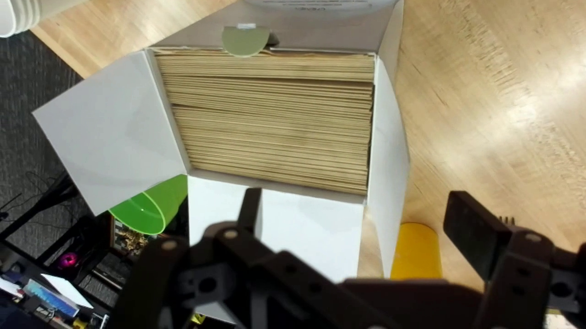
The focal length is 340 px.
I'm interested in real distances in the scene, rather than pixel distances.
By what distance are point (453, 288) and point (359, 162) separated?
144mm

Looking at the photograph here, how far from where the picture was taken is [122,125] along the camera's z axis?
243 millimetres

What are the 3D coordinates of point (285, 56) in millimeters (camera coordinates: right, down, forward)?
(-5, -66, 205)

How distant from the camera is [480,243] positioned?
0.132 metres

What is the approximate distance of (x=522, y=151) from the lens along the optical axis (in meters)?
0.344

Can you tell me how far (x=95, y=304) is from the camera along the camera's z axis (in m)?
1.739

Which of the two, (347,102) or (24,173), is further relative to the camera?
(24,173)

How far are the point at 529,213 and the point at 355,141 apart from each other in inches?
11.41

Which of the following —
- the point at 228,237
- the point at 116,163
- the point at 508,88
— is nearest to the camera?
the point at 228,237

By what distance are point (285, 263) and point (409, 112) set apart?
30.6 cm

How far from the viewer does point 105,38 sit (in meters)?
0.437

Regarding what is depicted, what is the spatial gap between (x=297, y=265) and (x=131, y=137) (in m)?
0.207

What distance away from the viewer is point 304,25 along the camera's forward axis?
0.253 meters

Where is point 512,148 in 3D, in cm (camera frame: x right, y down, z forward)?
(22.4, -1.6, 34.5)

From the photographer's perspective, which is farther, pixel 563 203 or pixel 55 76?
pixel 55 76

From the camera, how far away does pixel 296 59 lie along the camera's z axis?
0.205m

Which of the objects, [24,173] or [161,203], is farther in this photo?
[24,173]

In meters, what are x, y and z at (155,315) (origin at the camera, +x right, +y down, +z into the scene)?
(-0.032, 0.036, 0.079)

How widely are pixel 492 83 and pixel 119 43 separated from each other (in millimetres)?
436

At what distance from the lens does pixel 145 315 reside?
0.079 meters

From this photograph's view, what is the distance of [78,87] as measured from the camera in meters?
0.212

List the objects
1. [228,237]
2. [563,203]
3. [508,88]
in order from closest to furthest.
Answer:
[228,237] → [508,88] → [563,203]

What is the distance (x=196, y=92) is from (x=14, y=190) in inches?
141.94
